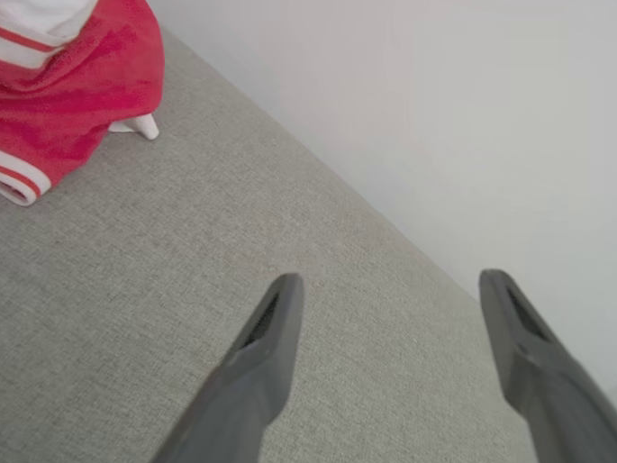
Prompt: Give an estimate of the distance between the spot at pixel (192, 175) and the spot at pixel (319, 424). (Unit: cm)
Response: Just about 18.2 cm.

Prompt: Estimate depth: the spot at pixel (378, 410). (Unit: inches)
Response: That's 10.8 in.

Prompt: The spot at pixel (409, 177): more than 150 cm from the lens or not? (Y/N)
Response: N

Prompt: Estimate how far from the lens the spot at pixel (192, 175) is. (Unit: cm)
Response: Looks like 31.7 cm.

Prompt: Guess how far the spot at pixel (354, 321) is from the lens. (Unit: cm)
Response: Its depth is about 31.4 cm.

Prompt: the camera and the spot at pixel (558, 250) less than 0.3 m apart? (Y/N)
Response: N

